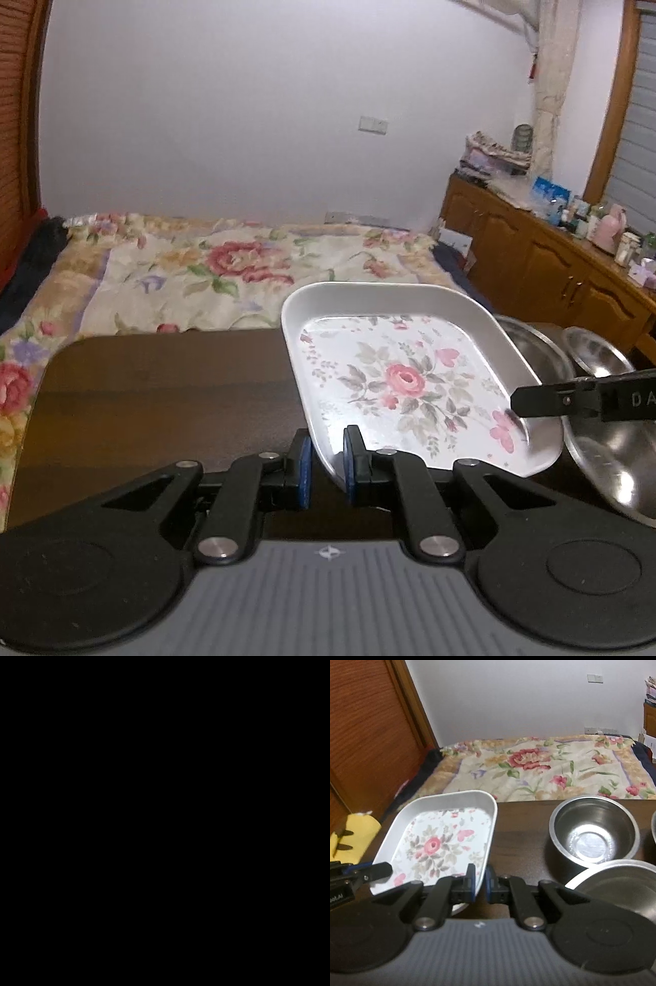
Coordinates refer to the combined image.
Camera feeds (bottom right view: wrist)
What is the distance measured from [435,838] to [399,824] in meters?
0.058

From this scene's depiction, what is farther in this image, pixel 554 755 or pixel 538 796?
pixel 554 755

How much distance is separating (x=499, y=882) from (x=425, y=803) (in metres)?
0.155

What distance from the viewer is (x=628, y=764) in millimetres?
789

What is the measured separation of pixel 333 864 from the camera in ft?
0.553

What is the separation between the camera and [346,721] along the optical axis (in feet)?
1.897

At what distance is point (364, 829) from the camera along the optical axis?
598mm

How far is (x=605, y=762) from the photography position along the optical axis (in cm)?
84.0

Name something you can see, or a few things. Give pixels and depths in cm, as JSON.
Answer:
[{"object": "slatted wooden door", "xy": [341, 735], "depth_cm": 57.3}]

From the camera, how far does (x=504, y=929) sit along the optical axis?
54mm

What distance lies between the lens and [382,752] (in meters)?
0.846

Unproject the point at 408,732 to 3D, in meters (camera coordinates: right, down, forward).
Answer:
(-0.546, -0.599, 1.028)

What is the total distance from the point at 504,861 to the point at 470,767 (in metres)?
0.926

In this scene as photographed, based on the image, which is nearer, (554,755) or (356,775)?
(356,775)

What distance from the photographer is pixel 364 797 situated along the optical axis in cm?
75.4

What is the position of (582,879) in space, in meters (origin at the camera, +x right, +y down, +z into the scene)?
(0.085, 0.052, 0.154)

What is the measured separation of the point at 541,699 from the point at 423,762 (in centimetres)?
132.2

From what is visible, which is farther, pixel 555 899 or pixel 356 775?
pixel 356 775
